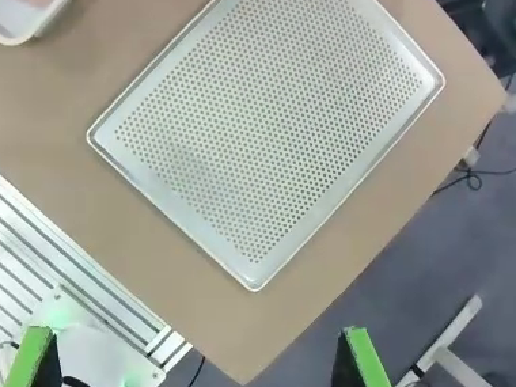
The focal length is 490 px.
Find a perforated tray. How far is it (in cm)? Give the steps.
Position in the image: (268, 109)
Endpoints: (186, 27), (355, 187)
Span in the image = √((355 − 186)² + (187 − 27)²) = 233 px
True span ≈ 30.8 cm
Distance = focal length × true span ÷ span in the image = 490 × 30.8 ÷ 233 = 64.8 cm
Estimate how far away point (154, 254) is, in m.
0.643
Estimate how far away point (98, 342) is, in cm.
75.3
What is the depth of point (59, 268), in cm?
78.0
